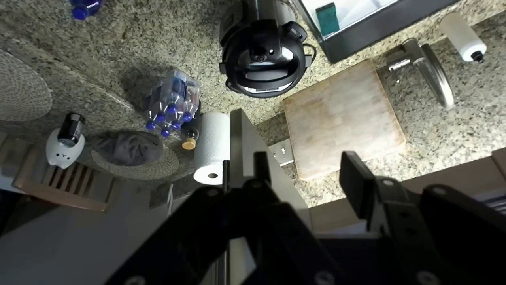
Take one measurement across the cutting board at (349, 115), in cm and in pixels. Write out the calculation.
Physical size ≈ 37.6 cm
Endpoints: (290, 135), (389, 103)
Size in pixels = √((389 - 290)² + (135 - 103)²) = 104 px
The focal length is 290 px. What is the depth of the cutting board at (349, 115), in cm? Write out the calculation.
Distance from the camera = focal length · physical size / size in pixels = 290 · 37.6 / 104 = 104.8 cm
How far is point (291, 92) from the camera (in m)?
1.233
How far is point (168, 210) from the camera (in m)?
1.478
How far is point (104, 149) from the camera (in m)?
1.172
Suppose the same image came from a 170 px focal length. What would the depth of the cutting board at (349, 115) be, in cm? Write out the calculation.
Distance from the camera = focal length · physical size / size in pixels = 170 · 37.6 / 104 = 61.5 cm
